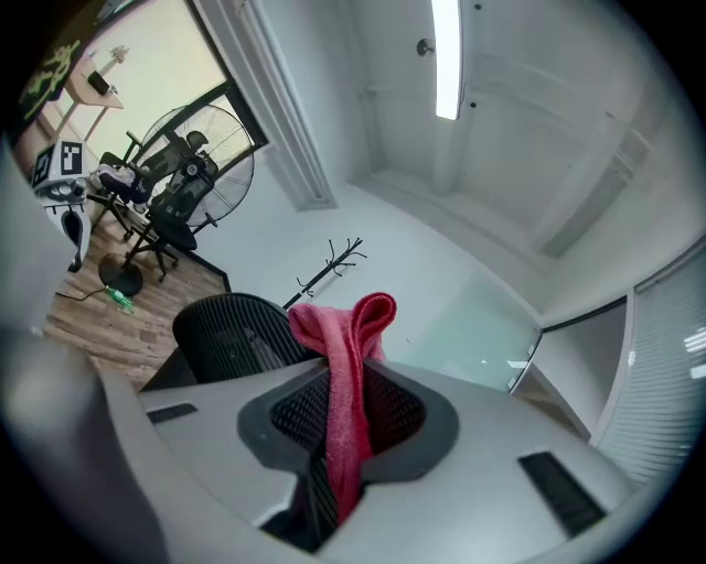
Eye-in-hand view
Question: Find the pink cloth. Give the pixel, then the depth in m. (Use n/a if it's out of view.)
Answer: (346,386), 0.09 meters

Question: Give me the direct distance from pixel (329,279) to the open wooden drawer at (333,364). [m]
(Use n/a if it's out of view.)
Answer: n/a

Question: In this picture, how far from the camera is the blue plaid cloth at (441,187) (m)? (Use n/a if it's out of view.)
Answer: n/a

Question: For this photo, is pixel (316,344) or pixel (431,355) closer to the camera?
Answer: Looks like pixel (316,344).

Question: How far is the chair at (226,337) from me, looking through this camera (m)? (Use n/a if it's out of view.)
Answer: Somewhere near 0.13 meters.

